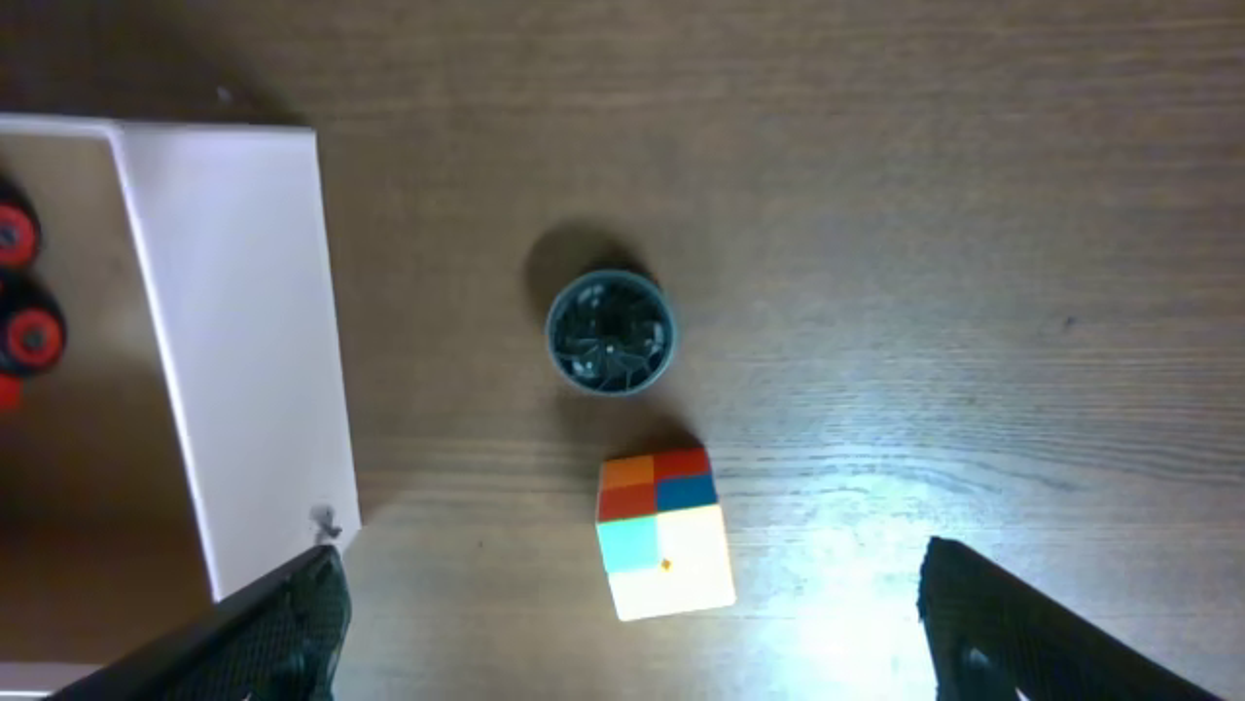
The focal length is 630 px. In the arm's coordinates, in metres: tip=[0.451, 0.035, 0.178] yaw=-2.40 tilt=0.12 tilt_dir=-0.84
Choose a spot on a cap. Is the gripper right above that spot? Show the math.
Cap: at (611, 335)
Where the gripper would land: (619, 312)
Error right in the image: about -0.002 m
Error up in the image: about -0.009 m
Image right, in the arm's axes = (cos(yaw), sin(yaw)) = (cos(-2.40), sin(-2.40)) = (-0.737, -0.675)
Image up, in the arm's axes = (-sin(yaw), cos(yaw)) = (0.675, -0.737)
Move = error right * image right + error up * image up = -0.002 * (-0.737, -0.675) + (-0.009) * (0.675, -0.737) = (-0.005, 0.008) m
Goal = tip + move = (0.451, 0.035) + (-0.005, 0.008) = (0.446, 0.043) m
Length of the move = sqrt((-0.005)^2 + 0.008^2) = 0.009 m
Lined up (within 0.02 m)? 0.009 < 0.02, so yes
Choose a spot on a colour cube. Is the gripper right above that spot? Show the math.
Colour cube: at (664, 530)
Where the gripper would land: (619, 312)
Error right in the image: about 0.019 m
Error up in the image: about -0.083 m
Image right, in the arm's axes = (cos(yaw), sin(yaw)) = (cos(-2.40), sin(-2.40)) = (-0.737, -0.675)
Image up, in the arm's axes = (-sin(yaw), cos(yaw)) = (0.675, -0.737)
Move = error right * image right + error up * image up = 0.019 * (-0.737, -0.675) + (-0.083) * (0.675, -0.737) = (-0.070, 0.048) m
Goal = tip + move = (0.451, 0.035) + (-0.070, 0.048) = (0.381, 0.083) m
Length of the move = sqrt((-0.070)^2 + 0.048^2) = 0.085 m
Lined up (within 0.02 m)? 0.085 >= 0.02, so no
